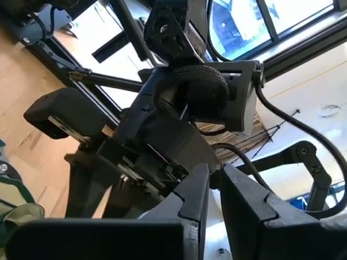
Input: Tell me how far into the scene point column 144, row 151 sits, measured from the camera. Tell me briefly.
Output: In camera coordinates, point column 144, row 151 has a depth of 21.4 centimetres.
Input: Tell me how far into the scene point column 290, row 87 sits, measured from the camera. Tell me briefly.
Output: In camera coordinates, point column 290, row 87 has a depth of 286.0 centimetres.
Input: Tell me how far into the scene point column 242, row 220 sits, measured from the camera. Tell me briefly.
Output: In camera coordinates, point column 242, row 220 has a depth of 7.0 centimetres.
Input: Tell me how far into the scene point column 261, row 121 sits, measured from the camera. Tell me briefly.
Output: In camera coordinates, point column 261, row 121 has a depth of 340.0 centimetres.
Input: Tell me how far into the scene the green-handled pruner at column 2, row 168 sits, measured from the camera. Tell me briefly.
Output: In camera coordinates, the green-handled pruner at column 2, row 168 has a depth of 33.1 centimetres.
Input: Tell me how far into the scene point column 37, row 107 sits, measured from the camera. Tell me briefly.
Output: In camera coordinates, point column 37, row 107 has a depth of 18.5 centimetres.
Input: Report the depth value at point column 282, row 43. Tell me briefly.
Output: In camera coordinates, point column 282, row 43 has a depth of 305.9 centimetres.
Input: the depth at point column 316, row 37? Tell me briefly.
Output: Looking through the camera, point column 316, row 37 is about 43.5 centimetres away.
